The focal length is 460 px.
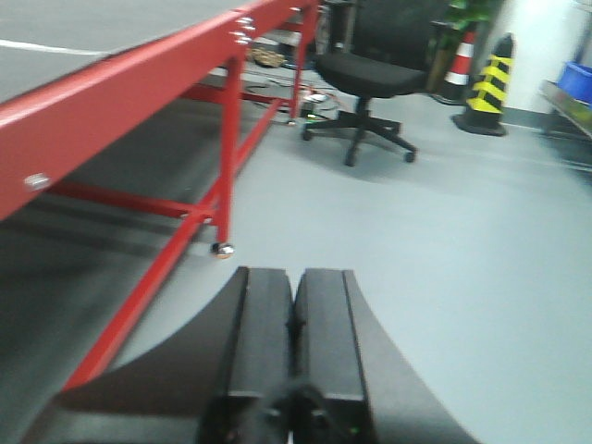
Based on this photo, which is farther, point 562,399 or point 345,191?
point 345,191

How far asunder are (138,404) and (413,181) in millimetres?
2340

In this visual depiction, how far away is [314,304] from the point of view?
4.12 inches

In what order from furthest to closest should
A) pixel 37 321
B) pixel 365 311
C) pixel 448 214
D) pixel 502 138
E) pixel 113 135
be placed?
pixel 502 138
pixel 448 214
pixel 37 321
pixel 113 135
pixel 365 311

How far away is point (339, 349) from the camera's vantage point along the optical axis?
9.0 centimetres

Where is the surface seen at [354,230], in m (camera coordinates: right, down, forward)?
(0.277, 0.116, 1.820)

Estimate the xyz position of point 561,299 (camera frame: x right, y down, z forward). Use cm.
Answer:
(98.7, 34.9, 164.3)

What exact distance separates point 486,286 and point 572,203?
3.970 ft

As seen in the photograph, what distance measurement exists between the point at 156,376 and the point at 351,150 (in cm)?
228.0

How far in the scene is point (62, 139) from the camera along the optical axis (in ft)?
1.765

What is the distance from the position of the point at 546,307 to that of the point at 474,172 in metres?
1.115

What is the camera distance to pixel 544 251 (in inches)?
76.21

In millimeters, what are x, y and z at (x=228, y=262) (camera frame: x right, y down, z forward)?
(-192, 203, 1531)

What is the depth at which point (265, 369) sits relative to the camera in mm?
88

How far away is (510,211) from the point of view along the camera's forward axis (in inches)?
87.31

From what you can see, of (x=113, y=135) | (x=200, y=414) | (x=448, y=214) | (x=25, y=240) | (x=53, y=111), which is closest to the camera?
(x=200, y=414)

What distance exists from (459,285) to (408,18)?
1.645 m

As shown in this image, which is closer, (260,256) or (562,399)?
(562,399)

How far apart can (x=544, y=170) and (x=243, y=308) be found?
10.367 feet

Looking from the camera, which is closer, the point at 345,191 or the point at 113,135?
the point at 113,135

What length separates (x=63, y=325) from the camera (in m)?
1.232

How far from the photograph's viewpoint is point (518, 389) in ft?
4.154

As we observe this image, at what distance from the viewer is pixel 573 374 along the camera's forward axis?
1.354m
